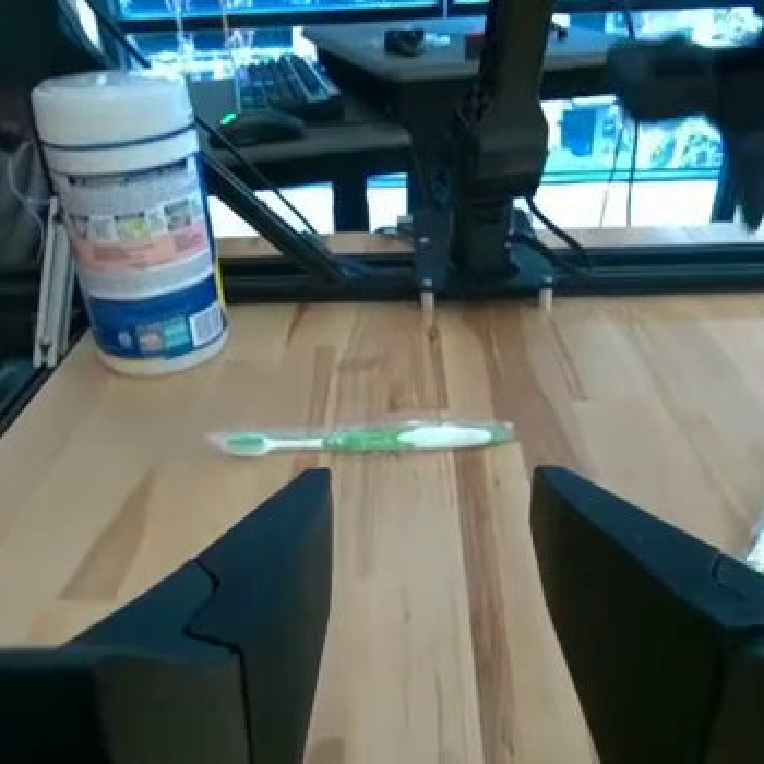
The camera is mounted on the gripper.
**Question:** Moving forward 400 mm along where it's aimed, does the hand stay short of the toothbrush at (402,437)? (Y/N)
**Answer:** N.

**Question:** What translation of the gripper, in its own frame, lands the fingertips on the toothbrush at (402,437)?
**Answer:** Right 6 mm, down 151 mm, forward 327 mm.

